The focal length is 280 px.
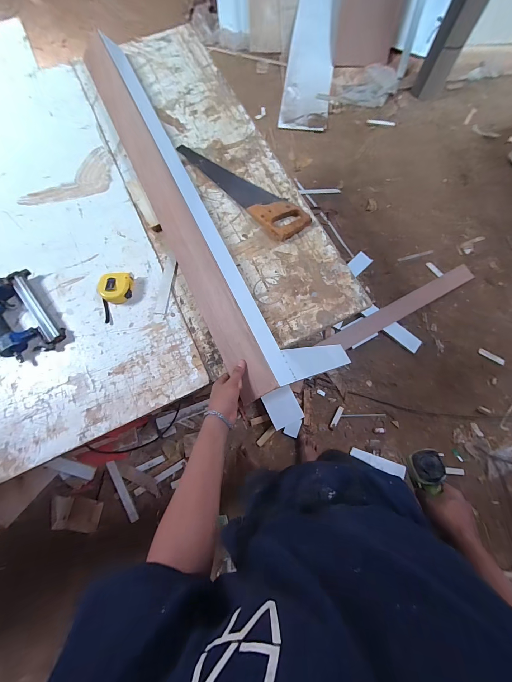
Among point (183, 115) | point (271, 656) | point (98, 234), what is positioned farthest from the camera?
point (183, 115)

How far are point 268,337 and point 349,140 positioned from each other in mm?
1946

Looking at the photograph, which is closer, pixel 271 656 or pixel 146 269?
pixel 271 656

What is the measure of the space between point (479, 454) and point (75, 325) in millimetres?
1761

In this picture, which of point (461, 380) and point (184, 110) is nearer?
point (184, 110)

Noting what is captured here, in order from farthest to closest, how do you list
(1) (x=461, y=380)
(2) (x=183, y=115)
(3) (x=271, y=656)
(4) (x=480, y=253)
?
(4) (x=480, y=253)
(1) (x=461, y=380)
(2) (x=183, y=115)
(3) (x=271, y=656)

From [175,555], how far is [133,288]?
58.2 cm

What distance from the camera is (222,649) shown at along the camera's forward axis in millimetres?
191

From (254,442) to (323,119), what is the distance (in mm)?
2313

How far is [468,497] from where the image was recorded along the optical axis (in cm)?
131.3

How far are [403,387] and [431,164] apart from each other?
1.56 metres

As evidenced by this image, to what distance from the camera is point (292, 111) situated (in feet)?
6.73

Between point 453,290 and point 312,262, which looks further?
point 453,290

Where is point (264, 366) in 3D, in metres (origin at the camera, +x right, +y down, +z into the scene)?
(0.018, 0.054, 0.584)

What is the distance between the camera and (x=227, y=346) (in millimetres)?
623

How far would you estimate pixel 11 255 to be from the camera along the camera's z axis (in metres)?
0.76

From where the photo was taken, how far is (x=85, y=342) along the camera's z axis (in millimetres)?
679

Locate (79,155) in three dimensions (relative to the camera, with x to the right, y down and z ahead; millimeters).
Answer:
(-538, -568, 852)

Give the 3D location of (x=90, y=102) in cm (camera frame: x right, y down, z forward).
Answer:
(-54.6, -78.5, 91.7)

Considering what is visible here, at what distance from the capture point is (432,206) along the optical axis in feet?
6.02

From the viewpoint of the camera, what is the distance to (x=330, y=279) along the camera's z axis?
0.72 metres

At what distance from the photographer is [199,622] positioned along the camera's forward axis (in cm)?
24.8

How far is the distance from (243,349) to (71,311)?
466 millimetres
